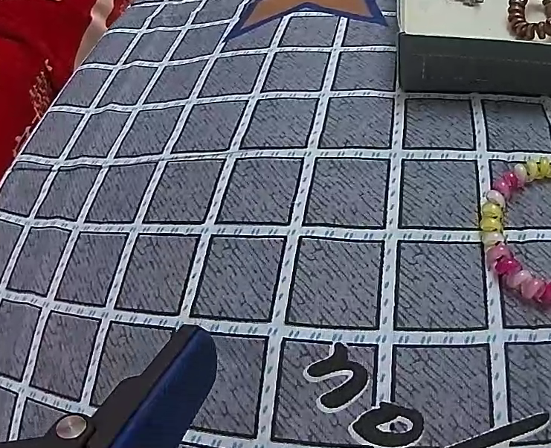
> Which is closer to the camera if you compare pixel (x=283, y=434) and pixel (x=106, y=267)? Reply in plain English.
Of pixel (x=283, y=434) and pixel (x=106, y=267), the shallower in depth is pixel (x=283, y=434).
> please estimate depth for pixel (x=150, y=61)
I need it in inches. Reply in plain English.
The distance between the camera and pixel (x=150, y=61) comes out to 11.6 in.
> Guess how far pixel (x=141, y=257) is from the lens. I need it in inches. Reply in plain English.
The distance between the camera and pixel (x=141, y=257) comes out to 7.9 in.
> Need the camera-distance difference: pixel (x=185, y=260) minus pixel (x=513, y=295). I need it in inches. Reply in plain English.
Seen from the camera, pixel (x=185, y=260) lies further off than pixel (x=513, y=295) by about 1.7 in.
